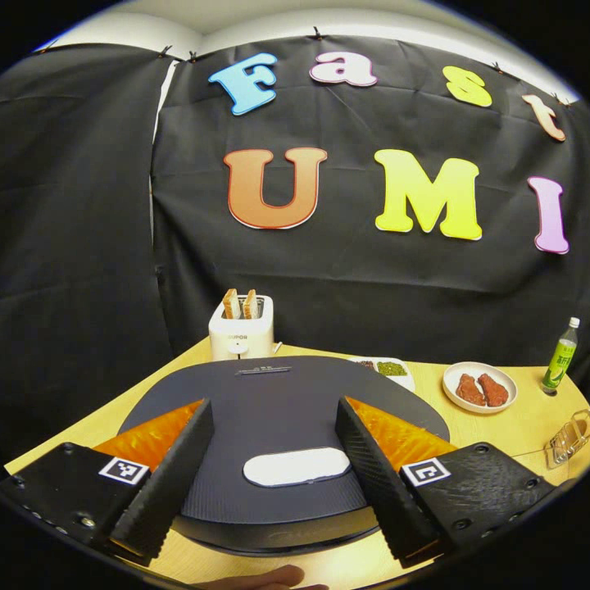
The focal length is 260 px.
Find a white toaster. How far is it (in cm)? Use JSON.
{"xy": [241, 337], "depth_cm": 50.6}
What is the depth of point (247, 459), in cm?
11.4
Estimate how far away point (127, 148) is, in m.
0.655
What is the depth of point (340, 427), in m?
0.134
